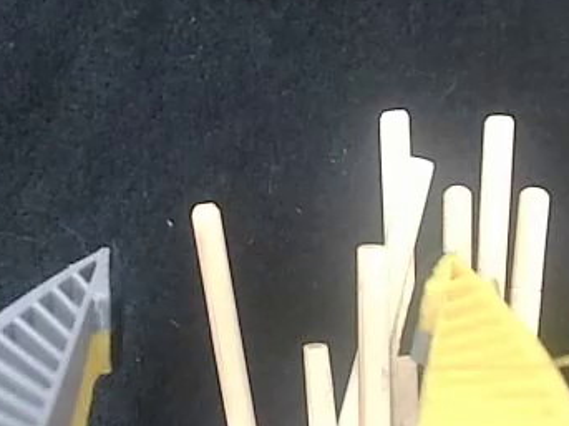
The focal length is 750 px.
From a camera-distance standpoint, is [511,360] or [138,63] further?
[138,63]

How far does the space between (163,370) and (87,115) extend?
0.173 ft

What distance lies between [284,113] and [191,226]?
30 mm

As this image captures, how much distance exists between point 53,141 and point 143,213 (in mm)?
23

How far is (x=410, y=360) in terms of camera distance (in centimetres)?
15.3

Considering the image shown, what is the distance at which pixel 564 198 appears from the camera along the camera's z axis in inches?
6.47

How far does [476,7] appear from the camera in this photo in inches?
6.29

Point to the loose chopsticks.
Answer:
(382, 340)

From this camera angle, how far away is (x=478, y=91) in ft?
0.526

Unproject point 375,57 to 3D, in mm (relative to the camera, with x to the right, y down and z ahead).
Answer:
(19, -32, 156)

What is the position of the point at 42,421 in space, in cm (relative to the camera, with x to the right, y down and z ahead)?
(-2.9, 2.5, 9.1)

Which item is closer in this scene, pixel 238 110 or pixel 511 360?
pixel 511 360

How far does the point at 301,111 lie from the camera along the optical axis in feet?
0.504

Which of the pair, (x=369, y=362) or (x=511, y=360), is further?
(x=369, y=362)

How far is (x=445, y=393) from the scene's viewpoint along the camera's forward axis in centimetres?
9.8

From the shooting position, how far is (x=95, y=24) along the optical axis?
0.146m

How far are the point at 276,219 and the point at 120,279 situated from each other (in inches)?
1.31

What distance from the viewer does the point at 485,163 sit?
161 millimetres
